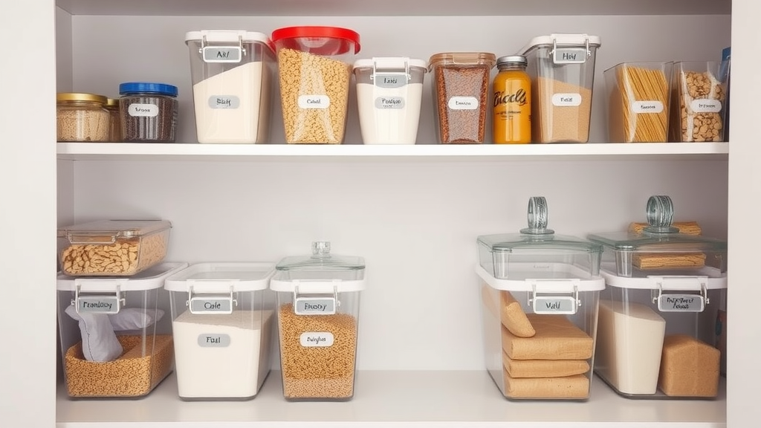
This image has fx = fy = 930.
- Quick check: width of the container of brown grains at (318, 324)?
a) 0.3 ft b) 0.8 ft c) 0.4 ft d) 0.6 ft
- c) 0.4 ft
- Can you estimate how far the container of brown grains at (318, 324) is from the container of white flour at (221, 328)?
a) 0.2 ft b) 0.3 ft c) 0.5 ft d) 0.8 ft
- c) 0.5 ft
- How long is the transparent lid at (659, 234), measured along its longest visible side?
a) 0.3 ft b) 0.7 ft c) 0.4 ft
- b) 0.7 ft
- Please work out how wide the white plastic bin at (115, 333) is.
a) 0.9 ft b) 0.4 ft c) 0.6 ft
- c) 0.6 ft
